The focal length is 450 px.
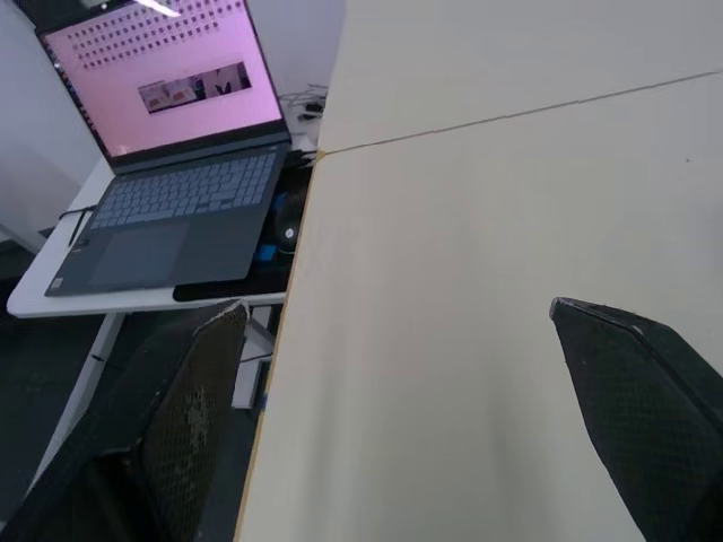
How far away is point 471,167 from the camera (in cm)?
30.4

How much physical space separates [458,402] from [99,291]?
0.558 metres

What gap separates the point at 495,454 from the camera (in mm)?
198

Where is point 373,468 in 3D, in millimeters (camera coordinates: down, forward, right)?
(95, 215, 5)

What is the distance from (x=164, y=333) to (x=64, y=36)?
76.2 cm

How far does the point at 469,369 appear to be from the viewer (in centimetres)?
22.6

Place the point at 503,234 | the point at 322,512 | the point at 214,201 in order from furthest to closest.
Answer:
the point at 214,201 > the point at 503,234 > the point at 322,512

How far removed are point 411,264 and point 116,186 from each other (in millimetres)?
655

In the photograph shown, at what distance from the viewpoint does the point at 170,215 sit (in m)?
0.638

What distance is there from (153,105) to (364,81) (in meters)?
0.413

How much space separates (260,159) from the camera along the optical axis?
2.091 feet

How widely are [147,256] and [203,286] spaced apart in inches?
4.77

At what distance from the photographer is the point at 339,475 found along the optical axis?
0.716ft

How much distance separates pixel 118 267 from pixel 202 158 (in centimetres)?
20.9

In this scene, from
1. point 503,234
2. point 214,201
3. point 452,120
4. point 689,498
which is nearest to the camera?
point 689,498

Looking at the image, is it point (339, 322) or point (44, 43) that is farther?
point (44, 43)

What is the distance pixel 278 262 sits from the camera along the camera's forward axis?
20.56 inches

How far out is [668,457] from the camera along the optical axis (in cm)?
6.5

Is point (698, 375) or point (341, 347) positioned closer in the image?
point (698, 375)

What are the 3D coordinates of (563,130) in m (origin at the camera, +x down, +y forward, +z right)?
(-0.095, 0.294, 0.133)

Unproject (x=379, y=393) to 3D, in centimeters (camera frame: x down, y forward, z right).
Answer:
(6.4, 23.5, 0.8)

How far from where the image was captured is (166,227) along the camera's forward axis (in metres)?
0.623

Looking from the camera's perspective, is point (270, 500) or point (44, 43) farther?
point (44, 43)
